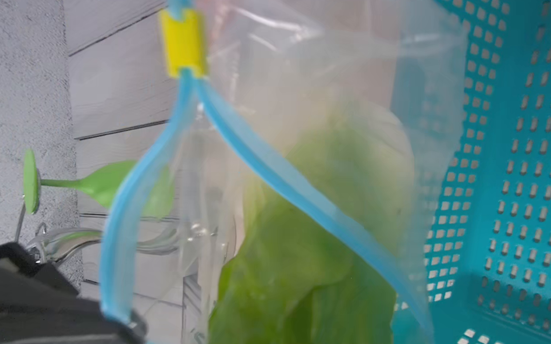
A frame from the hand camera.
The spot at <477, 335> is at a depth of 8.6 inches.
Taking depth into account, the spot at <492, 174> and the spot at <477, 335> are 4.8 inches apart.
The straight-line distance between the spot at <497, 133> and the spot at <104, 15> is 24.6 inches.
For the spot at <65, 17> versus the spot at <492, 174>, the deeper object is the spot at <65, 17>.
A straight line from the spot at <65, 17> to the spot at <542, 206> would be 27.7 inches long.
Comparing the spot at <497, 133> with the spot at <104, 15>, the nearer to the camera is the spot at <497, 133>.
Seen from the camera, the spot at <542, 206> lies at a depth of 8.1 inches.
